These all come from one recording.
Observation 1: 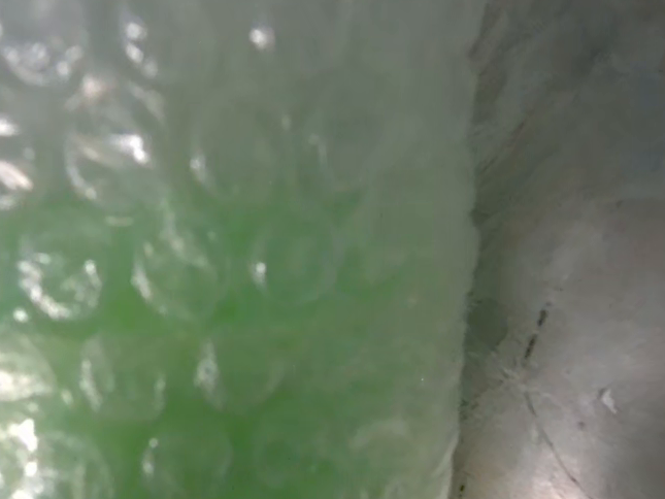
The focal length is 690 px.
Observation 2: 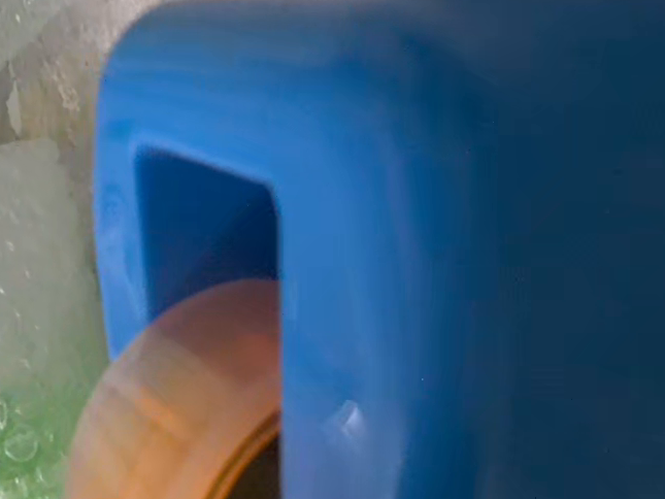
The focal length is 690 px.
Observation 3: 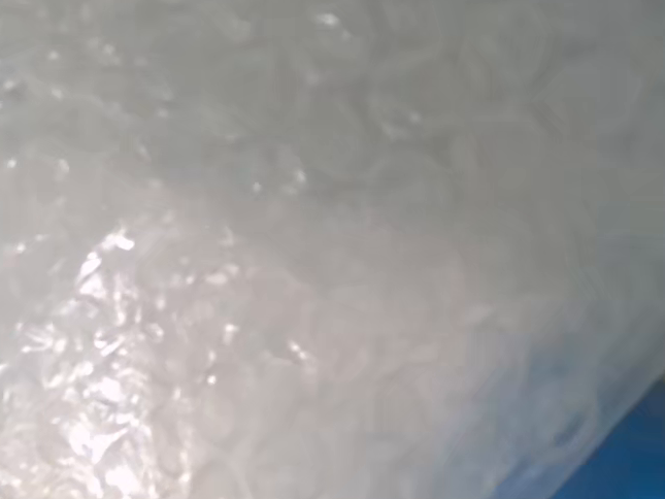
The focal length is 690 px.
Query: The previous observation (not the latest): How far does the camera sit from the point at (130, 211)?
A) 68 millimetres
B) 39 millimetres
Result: A) 68 millimetres
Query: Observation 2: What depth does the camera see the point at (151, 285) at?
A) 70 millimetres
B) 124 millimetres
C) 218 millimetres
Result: A) 70 millimetres
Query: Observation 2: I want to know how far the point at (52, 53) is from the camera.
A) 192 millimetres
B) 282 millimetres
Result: A) 192 millimetres
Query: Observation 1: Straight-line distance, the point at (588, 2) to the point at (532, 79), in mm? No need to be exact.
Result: 11 millimetres
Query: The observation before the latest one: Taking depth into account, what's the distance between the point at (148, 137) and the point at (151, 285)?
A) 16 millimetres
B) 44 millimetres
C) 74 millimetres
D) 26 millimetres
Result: A) 16 millimetres
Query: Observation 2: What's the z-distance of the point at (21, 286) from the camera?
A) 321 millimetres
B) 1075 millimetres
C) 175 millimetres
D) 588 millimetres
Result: C) 175 millimetres
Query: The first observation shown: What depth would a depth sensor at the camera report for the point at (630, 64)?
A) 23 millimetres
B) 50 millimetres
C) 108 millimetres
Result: C) 108 millimetres
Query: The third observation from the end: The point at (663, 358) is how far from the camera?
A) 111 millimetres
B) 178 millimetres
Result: A) 111 millimetres
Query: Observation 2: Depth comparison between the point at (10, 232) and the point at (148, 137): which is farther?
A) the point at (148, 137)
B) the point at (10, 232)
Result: B) the point at (10, 232)
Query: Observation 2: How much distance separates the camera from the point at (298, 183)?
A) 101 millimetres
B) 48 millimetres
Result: B) 48 millimetres
